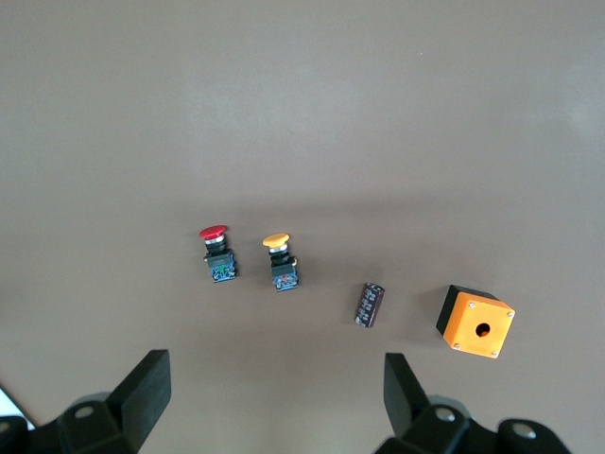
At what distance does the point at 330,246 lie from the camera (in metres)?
0.55

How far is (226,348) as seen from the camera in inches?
23.10

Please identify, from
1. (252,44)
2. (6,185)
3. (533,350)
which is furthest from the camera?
(533,350)

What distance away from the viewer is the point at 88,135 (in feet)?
1.69

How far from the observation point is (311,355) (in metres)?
0.59

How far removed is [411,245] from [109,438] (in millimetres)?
503

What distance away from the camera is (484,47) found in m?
0.49

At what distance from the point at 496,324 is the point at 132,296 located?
54.2cm

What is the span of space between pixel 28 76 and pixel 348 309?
0.56 m

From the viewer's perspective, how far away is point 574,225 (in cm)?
54.8

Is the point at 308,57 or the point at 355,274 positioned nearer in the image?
the point at 308,57

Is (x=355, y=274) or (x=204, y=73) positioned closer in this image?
(x=204, y=73)

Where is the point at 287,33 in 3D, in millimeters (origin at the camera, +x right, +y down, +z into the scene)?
(-23, -261, 488)

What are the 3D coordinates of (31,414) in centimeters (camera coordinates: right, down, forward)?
(-45.7, 31.1, 60.7)

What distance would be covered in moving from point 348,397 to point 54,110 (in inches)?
24.56

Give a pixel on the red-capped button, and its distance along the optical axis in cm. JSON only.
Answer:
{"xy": [216, 253], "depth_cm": 53.0}

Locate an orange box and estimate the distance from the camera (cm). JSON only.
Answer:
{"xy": [477, 323], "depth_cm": 51.2}

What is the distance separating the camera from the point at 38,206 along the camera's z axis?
0.53 meters

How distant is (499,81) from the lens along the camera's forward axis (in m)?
0.50
